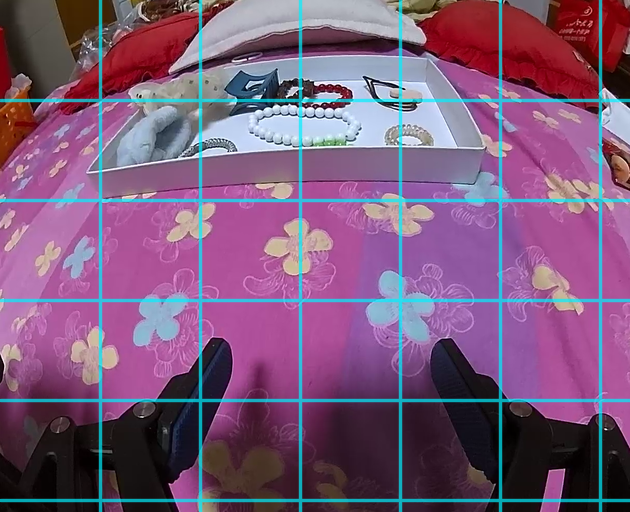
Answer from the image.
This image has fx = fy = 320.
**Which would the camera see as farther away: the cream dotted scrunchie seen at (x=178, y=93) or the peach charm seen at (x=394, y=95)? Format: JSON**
{"result": "peach charm"}

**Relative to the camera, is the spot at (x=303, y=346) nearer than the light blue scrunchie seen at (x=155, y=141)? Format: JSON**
{"result": true}

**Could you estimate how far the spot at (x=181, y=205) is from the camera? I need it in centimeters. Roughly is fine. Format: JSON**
{"result_cm": 23}

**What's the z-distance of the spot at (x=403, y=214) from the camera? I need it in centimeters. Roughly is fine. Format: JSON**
{"result_cm": 20}

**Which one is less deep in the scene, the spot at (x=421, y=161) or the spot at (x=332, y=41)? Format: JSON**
{"result": "spot at (x=421, y=161)"}

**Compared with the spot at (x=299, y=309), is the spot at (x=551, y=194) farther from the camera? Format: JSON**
{"result": true}

